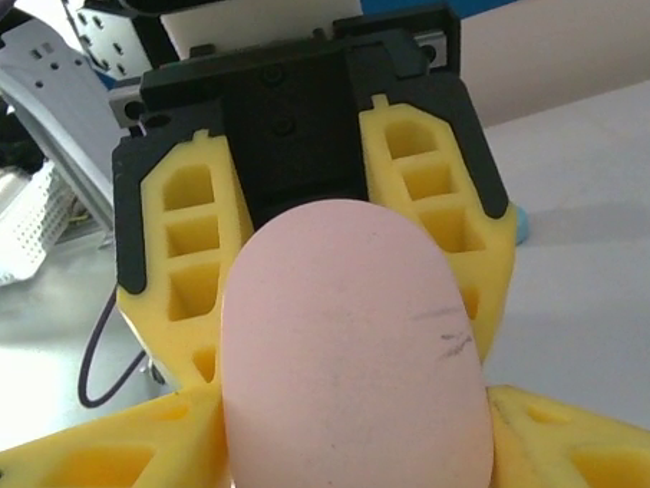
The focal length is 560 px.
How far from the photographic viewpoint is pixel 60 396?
608 mm

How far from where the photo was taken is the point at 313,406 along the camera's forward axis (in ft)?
0.269

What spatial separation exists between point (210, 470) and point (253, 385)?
1.2cm

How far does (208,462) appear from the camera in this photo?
7.8 cm

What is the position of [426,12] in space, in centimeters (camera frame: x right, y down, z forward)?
(2.8, -6.4, 14.9)

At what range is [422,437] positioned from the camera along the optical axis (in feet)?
0.264

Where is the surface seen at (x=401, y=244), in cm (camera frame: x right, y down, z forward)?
(1.2, 0.0, 9.1)

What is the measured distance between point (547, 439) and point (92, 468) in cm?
5.8

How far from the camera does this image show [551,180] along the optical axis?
0.586 m

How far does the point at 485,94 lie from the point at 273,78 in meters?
0.658

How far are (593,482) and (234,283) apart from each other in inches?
2.26

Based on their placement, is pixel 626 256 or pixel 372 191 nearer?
pixel 372 191

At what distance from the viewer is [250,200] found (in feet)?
0.523

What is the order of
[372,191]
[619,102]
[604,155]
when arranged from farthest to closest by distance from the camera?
1. [619,102]
2. [604,155]
3. [372,191]

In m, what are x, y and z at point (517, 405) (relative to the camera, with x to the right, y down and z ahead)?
(0.028, 0.023, 0.082)

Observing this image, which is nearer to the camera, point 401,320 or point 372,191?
point 401,320

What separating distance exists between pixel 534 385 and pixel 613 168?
27.5cm

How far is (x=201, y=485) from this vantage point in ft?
0.243

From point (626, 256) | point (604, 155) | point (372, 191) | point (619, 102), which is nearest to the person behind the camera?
point (372, 191)

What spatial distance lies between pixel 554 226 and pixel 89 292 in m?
0.574

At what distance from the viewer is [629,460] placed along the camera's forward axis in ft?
0.229

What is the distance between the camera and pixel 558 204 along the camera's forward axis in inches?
21.82

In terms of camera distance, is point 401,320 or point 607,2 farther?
point 607,2
